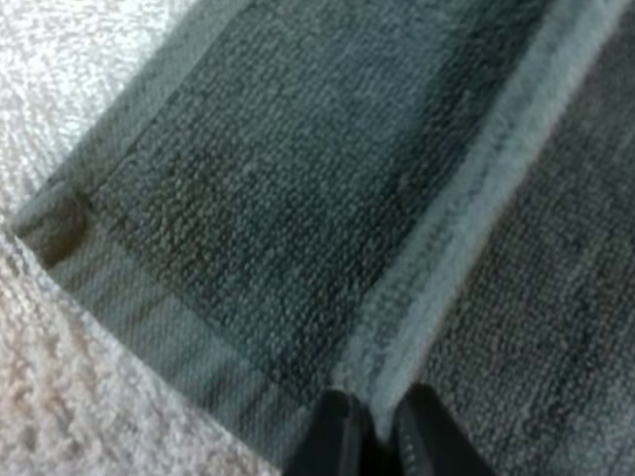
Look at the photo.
From the viewpoint of this photo, the spot at (18, 21) is 5.7in away.
The estimated depth of the spot at (194, 68) from the camera is 5.4in.
The spot at (194, 68) lies at a distance from the spot at (313, 27) of about 0.9in.
distance from the spot at (218, 16) to the spot at (90, 0) is roughly 1.1in
